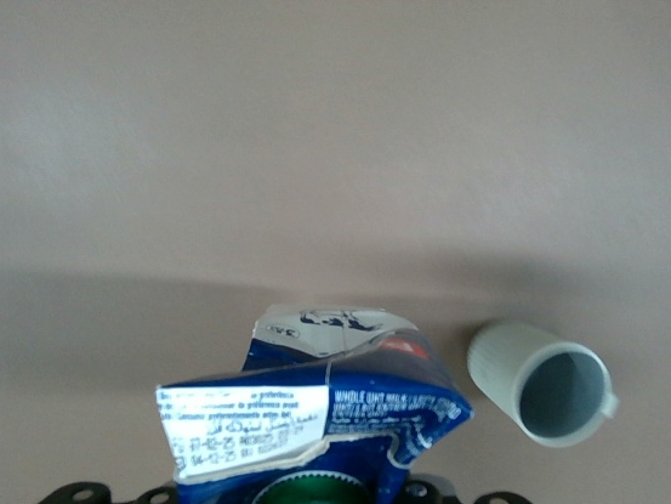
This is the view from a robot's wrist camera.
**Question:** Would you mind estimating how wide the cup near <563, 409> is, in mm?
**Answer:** Roughly 75 millimetres

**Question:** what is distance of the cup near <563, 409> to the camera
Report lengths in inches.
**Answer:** Roughly 15.6 inches

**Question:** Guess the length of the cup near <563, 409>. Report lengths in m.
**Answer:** Roughly 0.118 metres

